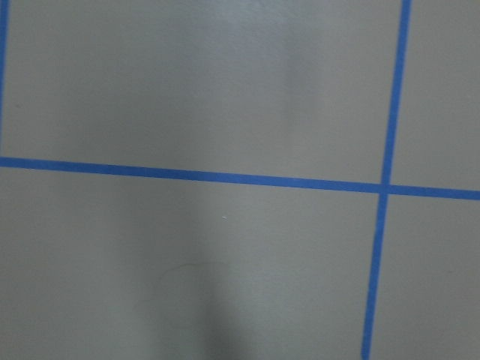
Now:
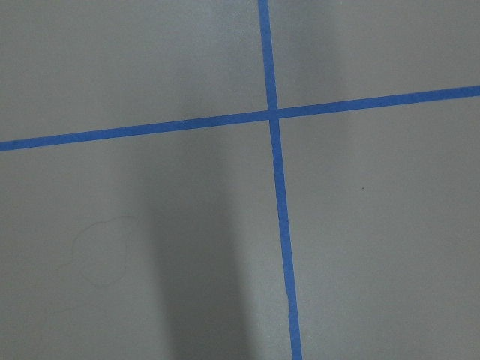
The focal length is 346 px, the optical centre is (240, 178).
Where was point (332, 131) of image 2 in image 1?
[435, 216]
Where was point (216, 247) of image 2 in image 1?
[303, 306]
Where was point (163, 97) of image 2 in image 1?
[278, 150]
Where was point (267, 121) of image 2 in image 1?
[376, 194]
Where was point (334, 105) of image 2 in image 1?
[442, 191]
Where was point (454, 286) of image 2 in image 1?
out of view
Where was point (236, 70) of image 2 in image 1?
[357, 139]
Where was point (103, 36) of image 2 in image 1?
[228, 73]
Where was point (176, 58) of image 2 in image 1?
[300, 113]
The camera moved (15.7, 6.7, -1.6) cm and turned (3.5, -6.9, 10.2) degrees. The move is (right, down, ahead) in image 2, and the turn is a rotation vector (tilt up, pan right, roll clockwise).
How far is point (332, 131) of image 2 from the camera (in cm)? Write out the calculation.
Match in image 1: (435, 216)
Lens distortion: small
With the camera's turn undone = (435, 216) rotated by (-3.5, 6.9, -10.2) degrees = (502, 199)
Disparity in x = 502 - 332 = 170 px
Pixels from centre = 502 - 240 = 262 px
Depth = (focal length * move right - pixels from centre * move ahead) / disparity = (346 * 15.7 - 262 * (-1.6)) / 170 = (5432.2 - (-419.2)) / 170 = 5851.4 / 170 = 34.4 cm
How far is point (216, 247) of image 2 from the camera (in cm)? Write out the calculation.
Match in image 1: (303, 306)
Lens distortion: small
With the camera's turn undone = (303, 306) rotated by (-3.5, 6.9, -10.2) degrees = (374, 317)
Disparity in x = 374 - 216 = 158 px
Pixels from centre = 374 - 240 = 134 px
Depth = (focal length * move right - pixels from centre * move ahead) / disparity = (346 * 15.7 - 134 * (-1.6)) / 158 = (5432.2 - (-214.4)) / 158 = 5646.6 / 158 = 35.7 cm
